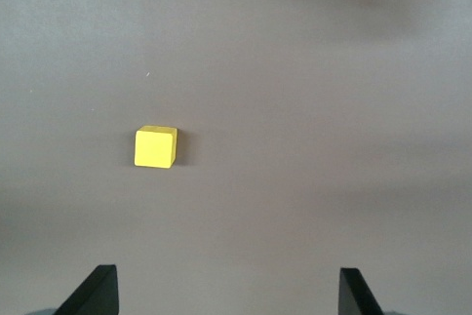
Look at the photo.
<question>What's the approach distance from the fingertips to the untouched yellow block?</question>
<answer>0.361 metres</answer>
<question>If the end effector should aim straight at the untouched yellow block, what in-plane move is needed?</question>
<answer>left 0.124 metres, up 0.006 metres</answer>
